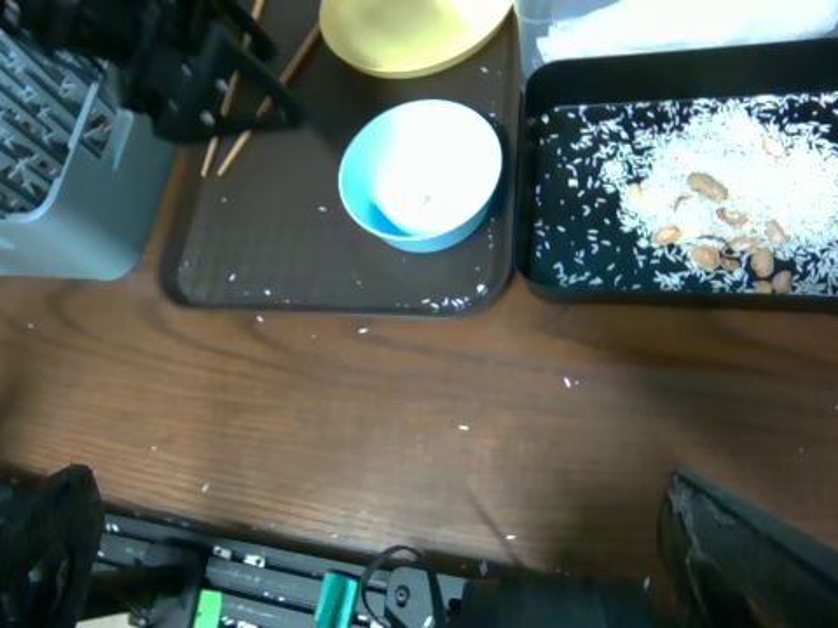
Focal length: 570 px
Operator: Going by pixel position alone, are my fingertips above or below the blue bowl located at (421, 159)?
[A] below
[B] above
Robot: [A] below
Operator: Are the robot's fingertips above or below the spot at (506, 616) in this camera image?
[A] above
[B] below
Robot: [A] above
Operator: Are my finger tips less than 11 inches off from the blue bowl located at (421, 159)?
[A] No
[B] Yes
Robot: [A] No
